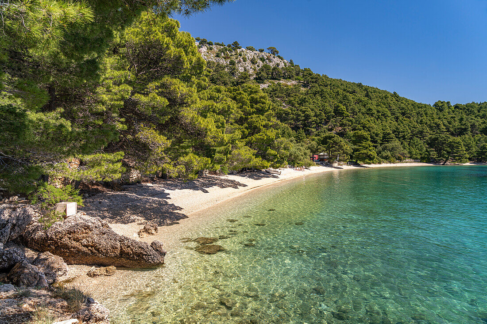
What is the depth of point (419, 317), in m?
5.254
